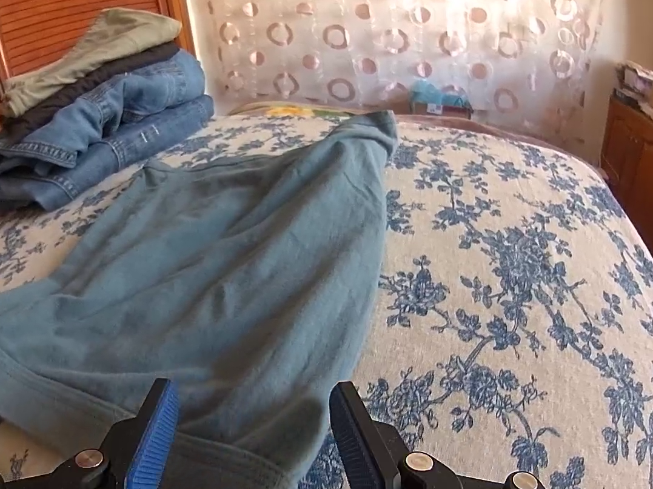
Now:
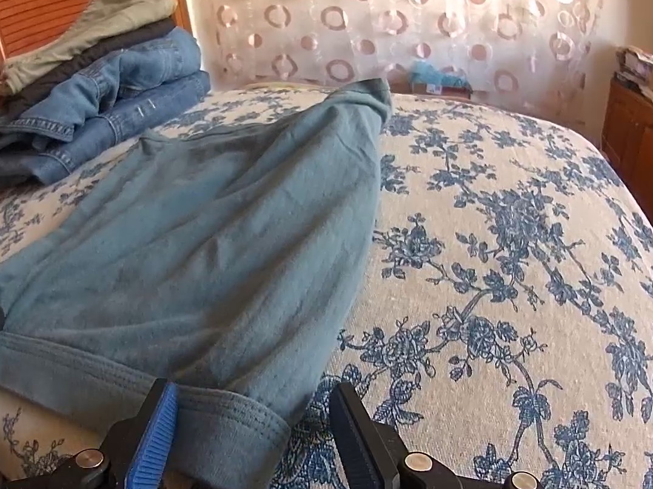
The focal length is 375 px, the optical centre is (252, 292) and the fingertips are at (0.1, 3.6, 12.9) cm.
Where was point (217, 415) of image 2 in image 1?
[227, 471]
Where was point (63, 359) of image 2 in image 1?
[72, 401]
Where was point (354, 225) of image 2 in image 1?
[361, 271]
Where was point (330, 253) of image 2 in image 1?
[337, 302]
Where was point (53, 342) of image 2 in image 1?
[61, 383]
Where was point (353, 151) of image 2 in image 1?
[359, 190]
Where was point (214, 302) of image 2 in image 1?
[222, 353]
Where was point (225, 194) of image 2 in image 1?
[231, 234]
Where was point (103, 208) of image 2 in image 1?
[107, 242]
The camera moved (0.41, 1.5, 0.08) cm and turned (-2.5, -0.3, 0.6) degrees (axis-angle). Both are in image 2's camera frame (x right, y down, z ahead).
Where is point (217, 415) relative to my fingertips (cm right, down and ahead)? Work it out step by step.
Match in image 1: (227, 471)
Lens distortion: too large to triangulate
Estimated depth: about 10.9 cm
Right of the camera = (x - centre x) * depth / focal length = (217 - 252) * 10.9 / 375 = -1.0 cm
Down from the camera = (y - centre y) * depth / focal length = (415 - 292) * 10.9 / 375 = 3.6 cm
From the fingertips = (right, down, depth) - fingertips = (-1.0, 3.6, 10.9) - (0.1, 3.6, 12.9) = (-1.1, 0.0, -2.0) cm
If I closed now, would that point be between the fingertips? yes
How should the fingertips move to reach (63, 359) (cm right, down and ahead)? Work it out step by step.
Match in image 1: (72, 401)
Lens distortion: too large to triangulate
Estimated depth: about 14.7 cm
Right of the camera: about -8.2 cm
Down from the camera: about 2.9 cm
From the fingertips = (right, down, depth) - fingertips = (-8.2, 2.9, 14.7) - (0.1, 3.6, 12.9) = (-8.3, -0.7, 1.8) cm
If I closed now, would that point be between the fingertips? no
